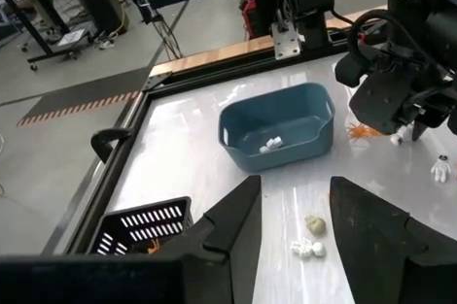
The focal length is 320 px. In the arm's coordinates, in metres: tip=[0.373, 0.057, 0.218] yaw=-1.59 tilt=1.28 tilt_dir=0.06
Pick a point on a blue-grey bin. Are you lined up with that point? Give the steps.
Blue-grey bin: at (280, 127)
Where the gripper would land if it went straight down: below the image
Error right in the image ≈ -0.047 m
Error up in the image ≈ 0.317 m
Image right, in the arm's axes = (cos(yaw), sin(yaw)) = (cos(-1.59), sin(-1.59)) = (-0.019, -1.000)
Image up, in the arm's axes = (-sin(yaw), cos(yaw)) = (1.000, -0.019)
Move = error right · image right + error up · image up = -0.047 · (-0.019, -1.000) + 0.317 · (1.000, -0.019) = (0.318, 0.041) m
Target = tip + move = (0.373, 0.057) + (0.318, 0.041) = (0.691, 0.098) m
Length of the move = √(0.318² + 0.041²) = 0.321 m
Lined up (within 0.02 m)? 0.321 ≥ 0.02, so no
